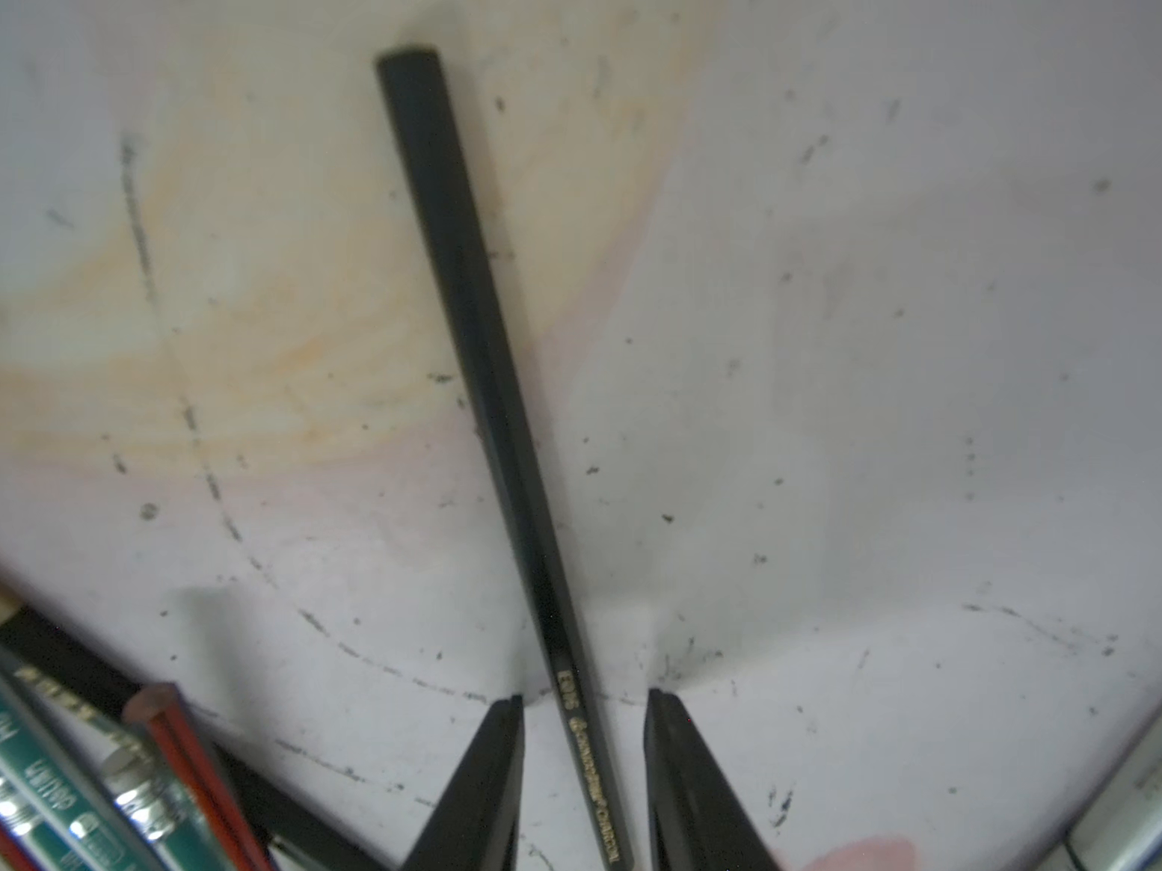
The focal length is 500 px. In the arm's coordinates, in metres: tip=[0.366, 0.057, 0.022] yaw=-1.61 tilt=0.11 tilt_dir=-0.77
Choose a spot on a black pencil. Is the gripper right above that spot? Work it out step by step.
Black pencil: at (409, 69)
Going straight down, the gripper lands at: (581, 716)
Gap right in the picture ~ -0.020 m
Gap up in the picture ~ 0.097 m
Picture right, in the arm's axes = (cos(yaw), sin(yaw)) = (cos(-1.61), sin(-1.61)) = (-0.039, -0.999)
Picture up, in the arm's axes = (-sin(yaw), cos(yaw)) = (0.999, -0.039)
Move = gap right * picture right + gap up * picture up = -0.020 * (-0.039, -0.999) + 0.097 * (0.999, -0.039) = (0.098, 0.016) m
Target = tip + move = (0.366, 0.057) + (0.098, 0.016) = (0.464, 0.073) m
Length of the move = sqrt(0.098**2 + 0.016**2) = 0.099 m
Lined up (within 0.02 m)? 0.099 >= 0.02, so no
